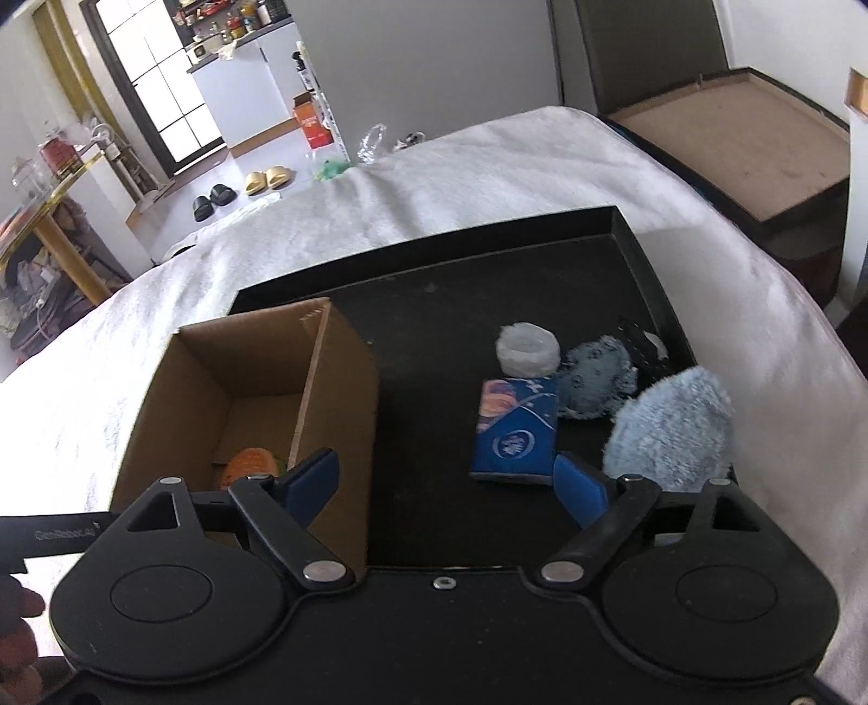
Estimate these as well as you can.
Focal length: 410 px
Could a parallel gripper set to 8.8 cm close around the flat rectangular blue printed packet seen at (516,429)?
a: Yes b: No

a

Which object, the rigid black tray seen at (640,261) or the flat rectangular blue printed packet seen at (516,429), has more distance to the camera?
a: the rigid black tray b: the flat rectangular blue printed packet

a

